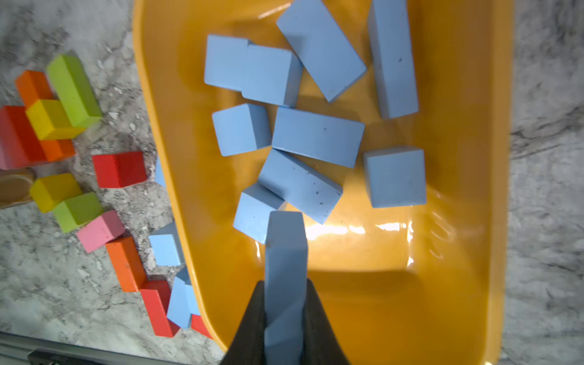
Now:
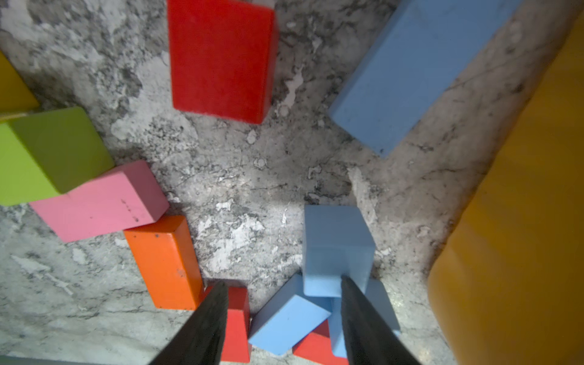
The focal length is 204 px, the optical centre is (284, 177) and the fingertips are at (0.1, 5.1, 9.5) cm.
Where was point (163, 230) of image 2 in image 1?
[117, 241]
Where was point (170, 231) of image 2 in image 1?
[119, 241]
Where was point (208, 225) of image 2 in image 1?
[141, 240]
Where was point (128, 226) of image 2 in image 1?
[106, 241]
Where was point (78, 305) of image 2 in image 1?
[101, 300]
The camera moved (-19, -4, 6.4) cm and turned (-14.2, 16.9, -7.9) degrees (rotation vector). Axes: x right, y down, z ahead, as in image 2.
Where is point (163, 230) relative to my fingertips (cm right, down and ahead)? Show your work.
In image 1: (117, 241)
Lens distortion: small
Without the rotation = (117, 241) rotated by (14.2, -16.9, 7.9) degrees = (-16, 166)
Disparity in x = -16 − 163 = -179 px
Pixels from centre = -16 − 284 = -300 px
Depth = (focal length × move right − pixels from centre × move ahead) ÷ disparity = (204 × (-19) − (-300) × 6.4) ÷ (-179) = (-3876 − (-1920)) ÷ (-179) = -1956 ÷ (-179) = 10.9 cm
Right of the camera ≈ -6.5 cm
Down from the camera ≈ 2.6 cm
From the fingertips = (right, down, depth) − fingertips = (-6.5, 2.6, 10.9) − (0.1, 5.1, 9.5) = (-6.6, -2.5, 1.4) cm
Between the fingers? no
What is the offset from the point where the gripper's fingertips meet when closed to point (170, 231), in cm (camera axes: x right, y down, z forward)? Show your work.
In image 1: (119, 241)
Lens distortion: small
Without the rotation = (119, 241) rotated by (14.2, -16.9, 7.9) degrees = (-12, 166)
Disparity in x = -12 − 170 = -182 px
Pixels from centre = -12 − 284 = -296 px
Depth = (focal length × move right − pixels from centre × move ahead) ÷ disparity = (204 × (-19) − (-296) × 6.4) ÷ (-182) = (-3876 − (-1894.4)) ÷ (-182) = -1981.6 ÷ (-182) = 10.9 cm
Right of the camera ≈ -6.1 cm
Down from the camera ≈ 2.7 cm
From the fingertips = (right, down, depth) − fingertips = (-6.1, 2.7, 10.9) − (0.1, 5.1, 9.5) = (-6.2, -2.4, 1.4) cm
Between the fingers? no
